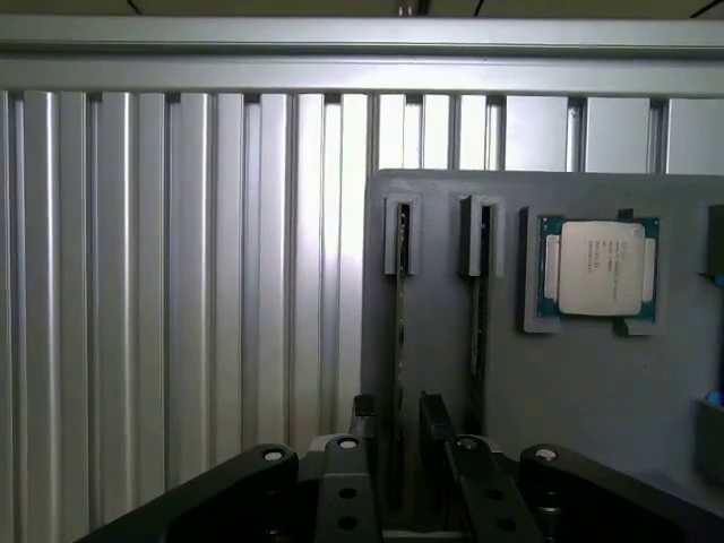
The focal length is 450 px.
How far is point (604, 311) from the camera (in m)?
0.199
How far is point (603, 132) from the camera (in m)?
0.217
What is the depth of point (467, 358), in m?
0.215
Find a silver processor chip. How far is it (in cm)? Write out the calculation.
Location: (602, 266)
Edges: (599, 221), (599, 315)
Span in pixels = 315 - 221 = 94 px
Real span ~ 4.2 cm
Depth = focal length * real span / span in pixels = 450 * 4.2 / 94 = 20.1 cm
